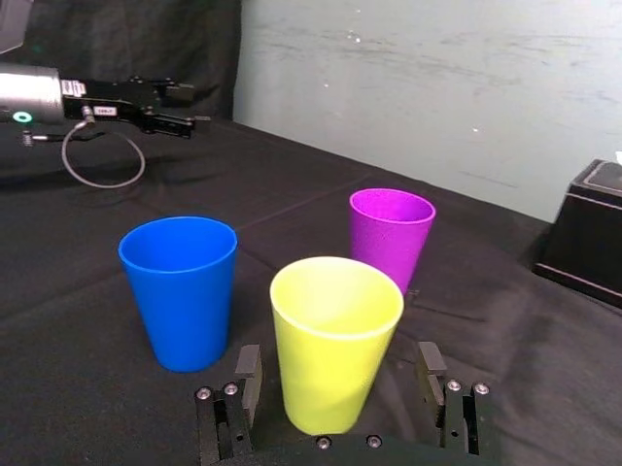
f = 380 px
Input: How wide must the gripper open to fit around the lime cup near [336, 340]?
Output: 54 mm
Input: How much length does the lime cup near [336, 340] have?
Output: 94 mm
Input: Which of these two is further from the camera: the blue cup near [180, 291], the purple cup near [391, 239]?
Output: The purple cup
